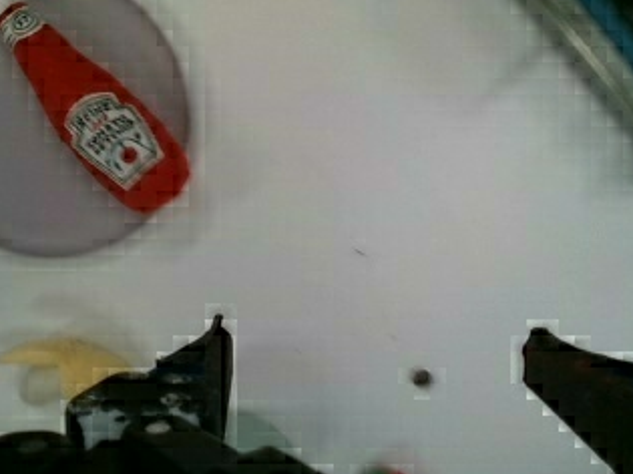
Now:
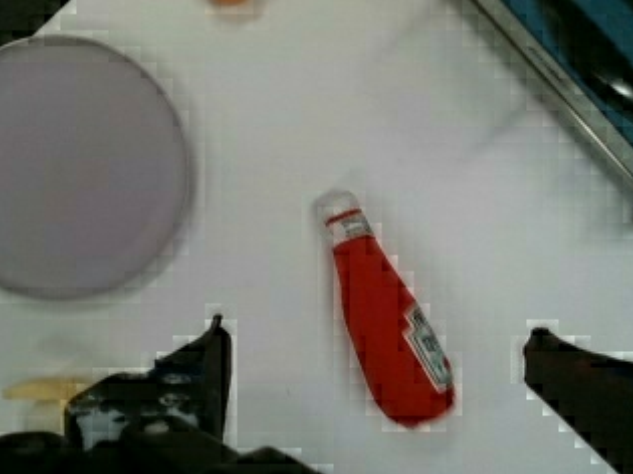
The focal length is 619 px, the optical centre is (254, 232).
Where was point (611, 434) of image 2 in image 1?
on the gripper
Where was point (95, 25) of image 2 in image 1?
hidden
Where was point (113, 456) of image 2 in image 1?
on the gripper
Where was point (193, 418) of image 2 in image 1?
on the gripper
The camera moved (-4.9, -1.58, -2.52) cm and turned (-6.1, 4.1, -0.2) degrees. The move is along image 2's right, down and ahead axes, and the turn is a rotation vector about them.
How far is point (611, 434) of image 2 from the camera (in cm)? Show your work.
Match in image 1: it moves with the camera, so can't triangulate
Estimated depth ≈ 13.6 cm
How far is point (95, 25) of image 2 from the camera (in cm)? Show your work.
Match in image 1: hidden, so can't triangulate
Estimated depth ≈ 55.4 cm
